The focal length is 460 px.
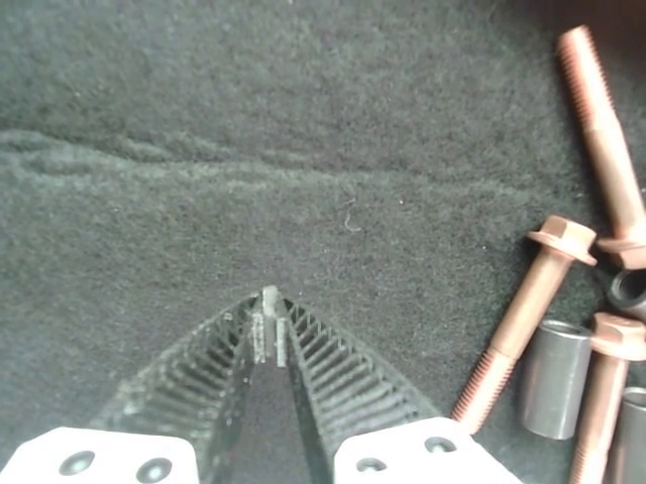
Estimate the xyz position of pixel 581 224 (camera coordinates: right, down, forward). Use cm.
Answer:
(7.7, -0.3, 13.3)

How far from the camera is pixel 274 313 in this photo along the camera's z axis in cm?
11.7

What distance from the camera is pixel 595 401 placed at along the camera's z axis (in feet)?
0.44

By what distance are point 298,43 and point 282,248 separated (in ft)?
0.18

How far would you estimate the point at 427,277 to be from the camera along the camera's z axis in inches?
5.21

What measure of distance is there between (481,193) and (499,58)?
0.04m

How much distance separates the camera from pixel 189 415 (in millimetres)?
83

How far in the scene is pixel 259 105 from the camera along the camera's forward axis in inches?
4.75

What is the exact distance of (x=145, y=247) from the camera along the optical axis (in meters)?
0.12

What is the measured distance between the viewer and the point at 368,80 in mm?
122

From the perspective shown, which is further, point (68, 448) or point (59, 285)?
point (59, 285)

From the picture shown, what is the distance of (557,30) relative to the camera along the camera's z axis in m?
0.12

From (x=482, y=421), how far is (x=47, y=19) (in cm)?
16.5

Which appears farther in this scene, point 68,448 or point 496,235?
point 496,235

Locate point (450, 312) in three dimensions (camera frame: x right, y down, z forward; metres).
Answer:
(0.040, 0.022, 0.135)

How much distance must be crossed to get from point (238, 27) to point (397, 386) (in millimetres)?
94

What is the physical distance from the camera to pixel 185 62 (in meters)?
0.12

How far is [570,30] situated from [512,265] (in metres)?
0.07

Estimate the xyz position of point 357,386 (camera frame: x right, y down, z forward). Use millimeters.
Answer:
(9, 30, 91)

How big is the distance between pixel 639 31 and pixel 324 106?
89mm
